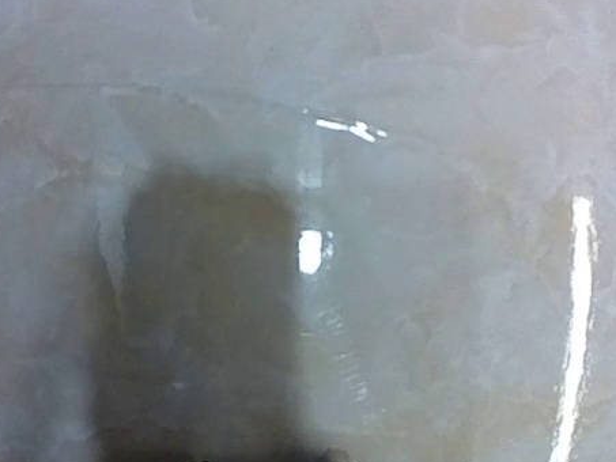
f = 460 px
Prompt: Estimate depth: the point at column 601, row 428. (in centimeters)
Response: 10.4 centimeters.

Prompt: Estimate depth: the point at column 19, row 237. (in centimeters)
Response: 9.2 centimeters.

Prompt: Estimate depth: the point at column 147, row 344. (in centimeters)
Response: 9.4 centimeters.

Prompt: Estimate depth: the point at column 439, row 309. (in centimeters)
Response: 10.1 centimeters.

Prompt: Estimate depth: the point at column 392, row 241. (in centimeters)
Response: 10.0 centimeters.

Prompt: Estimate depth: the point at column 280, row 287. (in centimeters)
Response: 9.7 centimeters.

